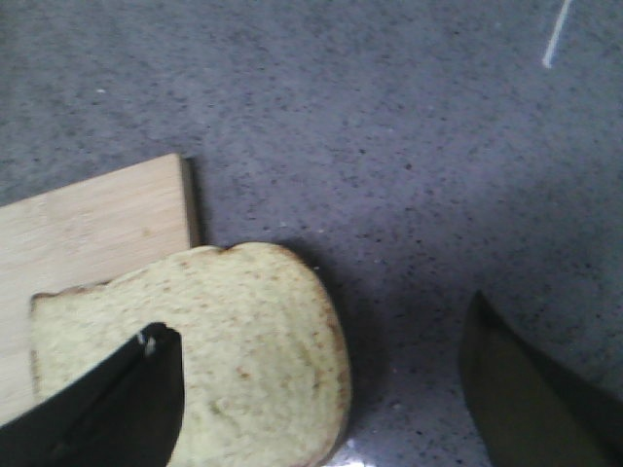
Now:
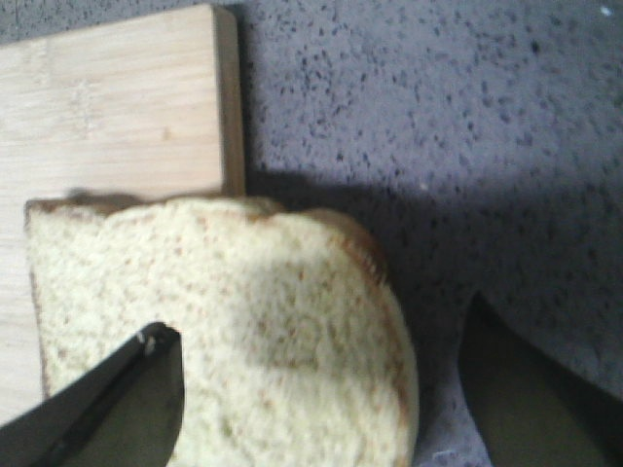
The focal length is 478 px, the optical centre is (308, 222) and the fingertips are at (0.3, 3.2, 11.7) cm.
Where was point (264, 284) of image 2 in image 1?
[233, 290]
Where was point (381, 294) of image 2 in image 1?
[309, 272]
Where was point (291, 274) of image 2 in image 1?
[250, 278]
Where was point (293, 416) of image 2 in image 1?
[264, 376]
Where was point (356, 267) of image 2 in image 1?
[292, 260]
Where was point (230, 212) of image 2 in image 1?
[204, 252]
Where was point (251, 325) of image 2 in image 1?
[226, 321]
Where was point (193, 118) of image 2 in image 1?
[166, 217]
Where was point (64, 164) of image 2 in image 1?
[57, 274]
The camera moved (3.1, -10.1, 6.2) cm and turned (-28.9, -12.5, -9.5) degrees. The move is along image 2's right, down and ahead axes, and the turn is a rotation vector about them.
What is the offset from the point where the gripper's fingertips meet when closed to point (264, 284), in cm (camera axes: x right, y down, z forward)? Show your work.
In image 1: (233, 290)
Lens distortion: small
Without the rotation = (233, 290) rotated by (28.9, 12.5, 9.5) degrees = (349, 36)
Shift in y = 36 - 284 = -248 px
Pixels from centre = 36 - 222 = -186 px
Depth = (focal length * move down - pixels from centre * move ahead) / shift = (478 * (-10.1) - (-186) * 6.2) / (-248) = (-4827.8 - (-1153.2)) / (-248) = -3674.6 / (-248) = 14.8 cm
Right of the camera = (x - centre x) * depth / focal length = (264 - 308) * 14.8 / 478 = -1.4 cm
Down from the camera = (y - centre y) * depth / focal length = (284 - 222) * 14.8 / 478 = 1.9 cm
Offset = (right, down, depth) - fingertips = (-1.4, 1.9, 14.8) - (0.3, 3.2, 11.7) = (-1.7, -1.3, 3.1) cm
Is that point where the fingertips would close? no
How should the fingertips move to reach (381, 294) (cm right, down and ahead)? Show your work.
In image 1: (309, 272)
Lens distortion: small
Without the rotation = (309, 272) rotated by (28.9, 12.5, 9.5) degrees = (434, 27)
Shift in y = 27 - 294 = -267 px
Pixels from centre = 27 - 222 = -195 px
Depth = (focal length * move down - pixels from centre * move ahead) / shift = (478 * (-10.1) - (-195) * 6.2) / (-267) = (-4827.8 - (-1209)) / (-267) = -3618.8 / (-267) = 13.6 cm
Right of the camera = (x - centre x) * depth / focal length = (381 - 308) * 13.6 / 478 = 2.1 cm
Down from the camera = (y - centre y) * depth / focal length = (294 - 222) * 13.6 / 478 = 2.0 cm
Offset = (right, down, depth) - fingertips = (2.1, 2.0, 13.6) - (0.3, 3.2, 11.7) = (1.8, -1.2, 1.9) cm
Is that point where the fingertips would close? no
